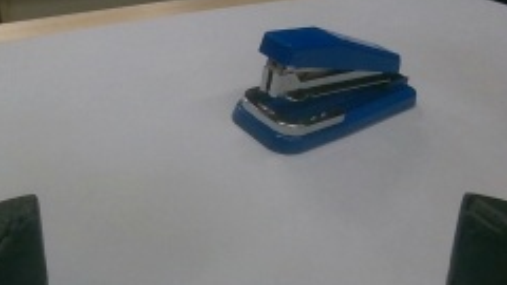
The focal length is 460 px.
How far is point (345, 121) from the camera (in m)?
0.286
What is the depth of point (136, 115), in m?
0.293
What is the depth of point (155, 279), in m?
0.190
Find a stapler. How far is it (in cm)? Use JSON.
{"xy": [334, 85], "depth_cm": 28.7}
